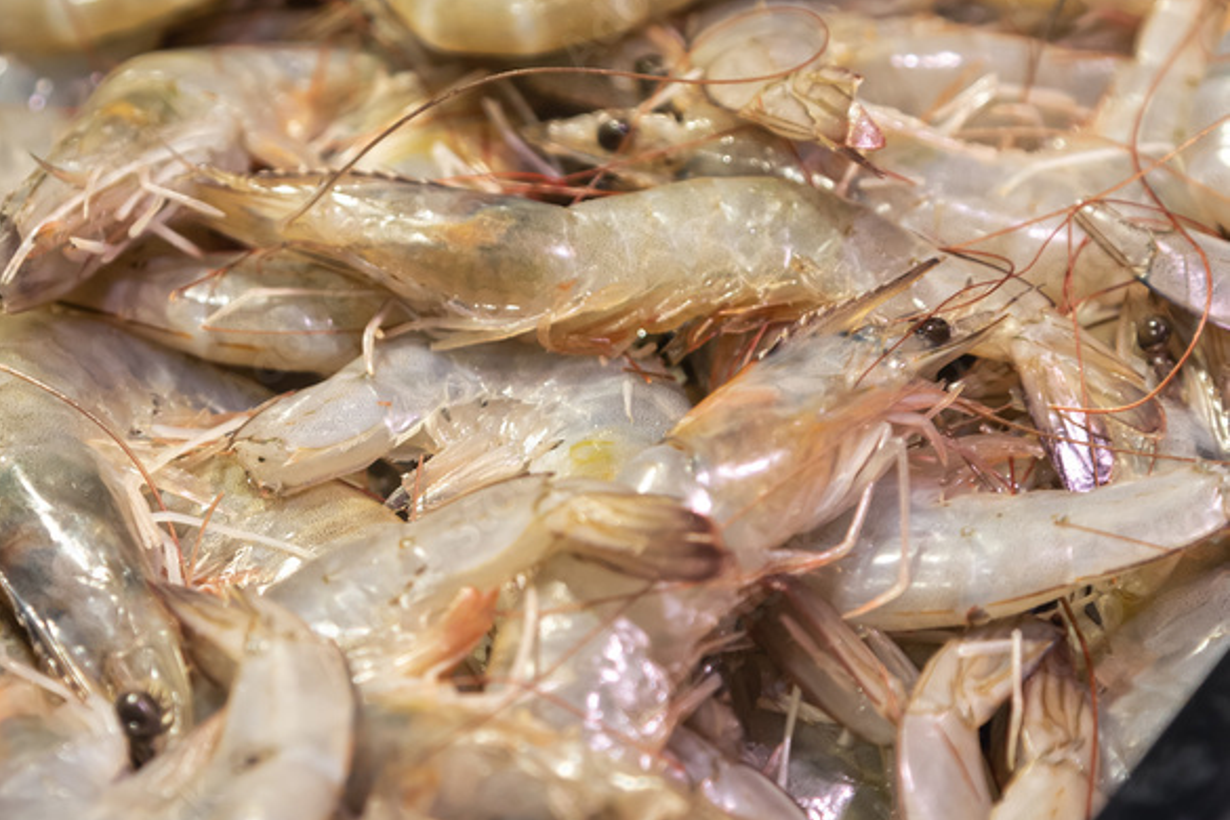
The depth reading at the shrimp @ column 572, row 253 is 33.8 cm.
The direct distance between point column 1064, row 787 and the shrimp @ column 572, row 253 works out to 10.1 cm.
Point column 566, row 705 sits 28.6 cm from the camera.
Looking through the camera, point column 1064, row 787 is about 29.4 cm away.
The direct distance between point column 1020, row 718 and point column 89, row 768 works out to 11.9 cm.
